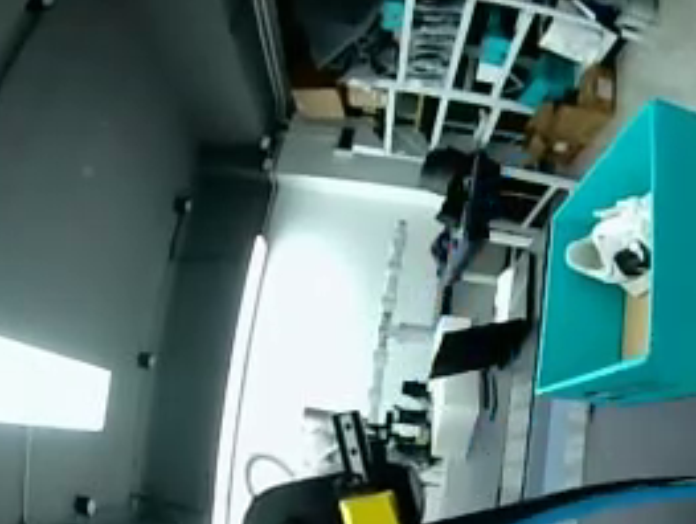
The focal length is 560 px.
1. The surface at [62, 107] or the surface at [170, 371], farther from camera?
the surface at [170, 371]
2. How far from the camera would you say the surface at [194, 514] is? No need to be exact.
4.5 metres
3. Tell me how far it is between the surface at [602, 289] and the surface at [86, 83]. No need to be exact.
3.6 metres
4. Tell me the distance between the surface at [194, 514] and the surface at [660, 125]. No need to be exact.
5.0 metres
